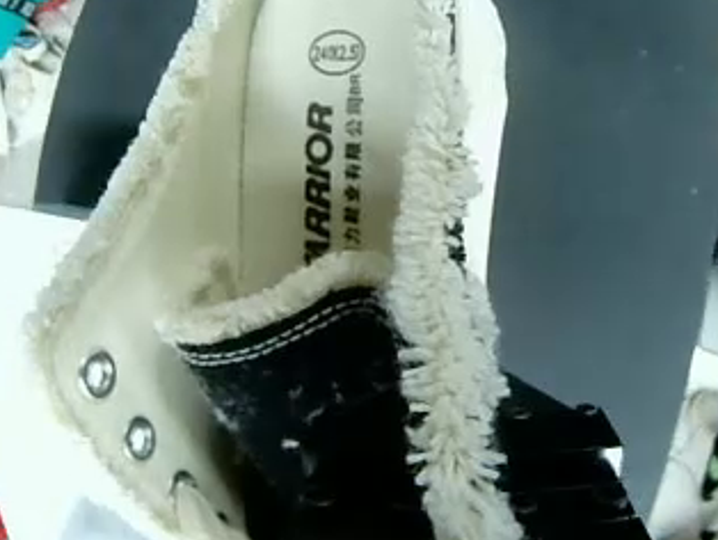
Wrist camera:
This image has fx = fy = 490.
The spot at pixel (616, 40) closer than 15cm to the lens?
no

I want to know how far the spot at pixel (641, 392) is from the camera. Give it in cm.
40.6cm

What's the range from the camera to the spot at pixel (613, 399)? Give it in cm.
40.7cm

